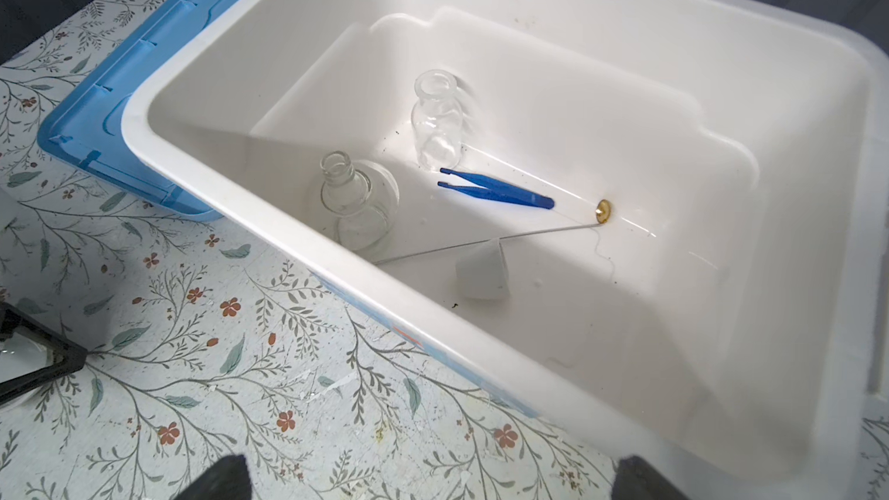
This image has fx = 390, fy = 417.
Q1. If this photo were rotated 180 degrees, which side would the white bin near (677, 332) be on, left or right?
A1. Left.

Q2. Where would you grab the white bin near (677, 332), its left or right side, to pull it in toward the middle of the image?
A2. Left.

